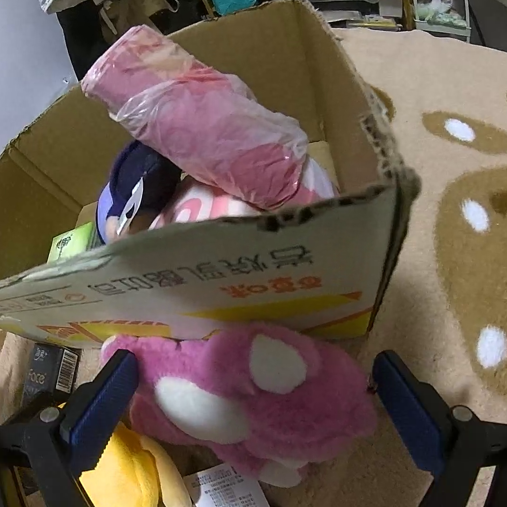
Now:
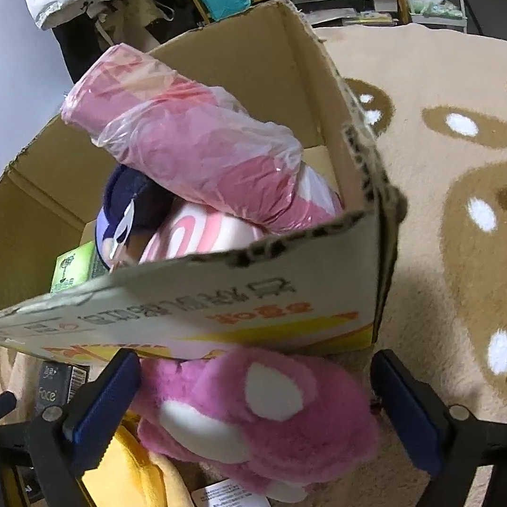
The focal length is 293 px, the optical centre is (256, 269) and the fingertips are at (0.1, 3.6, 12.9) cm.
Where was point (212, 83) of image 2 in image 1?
[226, 70]
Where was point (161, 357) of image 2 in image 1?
[160, 337]
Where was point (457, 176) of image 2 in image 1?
[453, 177]
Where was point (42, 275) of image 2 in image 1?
[37, 255]
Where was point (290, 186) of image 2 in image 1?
[296, 174]
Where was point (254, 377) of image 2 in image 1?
[259, 348]
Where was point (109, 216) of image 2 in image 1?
[115, 194]
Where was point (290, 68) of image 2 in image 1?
[299, 63]
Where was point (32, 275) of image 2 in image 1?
[27, 255]
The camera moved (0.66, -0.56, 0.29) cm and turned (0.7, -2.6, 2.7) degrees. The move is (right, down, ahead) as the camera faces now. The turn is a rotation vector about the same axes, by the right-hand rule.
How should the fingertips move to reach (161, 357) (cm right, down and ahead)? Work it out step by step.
In image 1: (160, 337)
Lens distortion: too large to triangulate
Estimated depth ≈ 11.7 cm
Right of the camera ≈ -4.1 cm
Down from the camera ≈ 3.8 cm
From the fingertips = (right, down, depth) − fingertips = (-4.1, 3.8, 11.7) − (0.1, 3.6, 12.9) = (-4.2, 0.2, -1.2) cm
Between the fingers? maybe
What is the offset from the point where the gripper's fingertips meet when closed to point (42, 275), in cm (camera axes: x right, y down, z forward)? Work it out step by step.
In image 1: (37, 255)
Lens distortion: too large to triangulate
Estimated depth ≈ 20.4 cm
Right of the camera ≈ -18.5 cm
Down from the camera ≈ 0.5 cm
From the fingertips = (right, down, depth) − fingertips = (-18.5, 0.5, 20.4) − (0.1, 3.6, 12.9) = (-18.6, -3.1, 7.5) cm
Between the fingers? no
